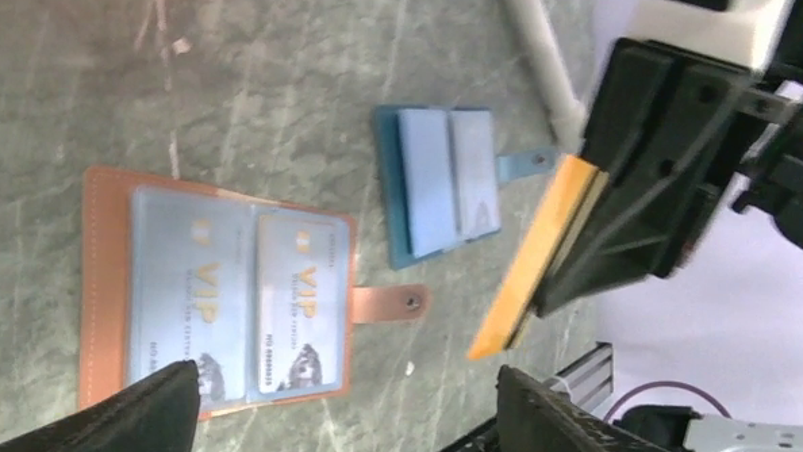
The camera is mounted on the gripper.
Operator: Does steering the gripper right carry it away from the pale VIP credit card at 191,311?
Robot: yep
Operator: On screen, must the all-blue holder at 445,172 move down or up to reach the pale VIP credit card?
Robot: down
Operator: If you had to move the all-blue holder at 445,172 by hand to line it up with the gripper, which sideways direction in the image would you move it?
Robot: left
Operator: Imagine the robot picked up the pale VIP credit card and placed it at the all-blue holder at 445,172. Would it have moved the object closer to the camera or farther from the camera?
Robot: farther
